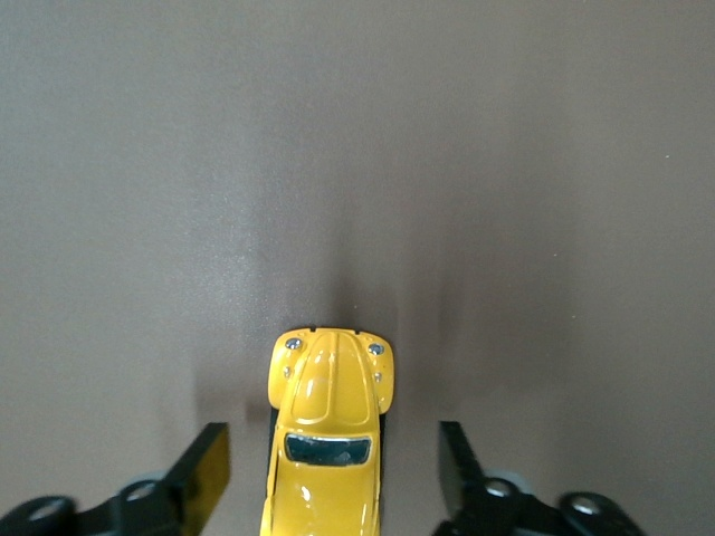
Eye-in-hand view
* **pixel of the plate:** No plate in this image
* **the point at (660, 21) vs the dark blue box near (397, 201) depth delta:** Dark blue box not visible
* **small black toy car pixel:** No small black toy car visible
